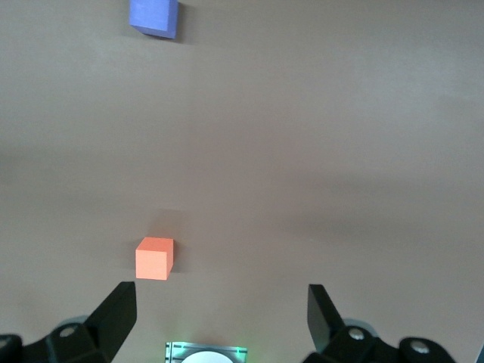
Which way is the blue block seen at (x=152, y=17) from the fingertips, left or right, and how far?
Left by 12.8 centimetres

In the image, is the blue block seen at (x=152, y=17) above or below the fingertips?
Above

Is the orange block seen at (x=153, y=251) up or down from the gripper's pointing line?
Down

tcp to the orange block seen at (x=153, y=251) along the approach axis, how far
39.2 centimetres

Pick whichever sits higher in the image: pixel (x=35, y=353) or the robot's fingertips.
The robot's fingertips

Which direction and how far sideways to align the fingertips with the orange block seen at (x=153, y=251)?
Left by 16.0 centimetres

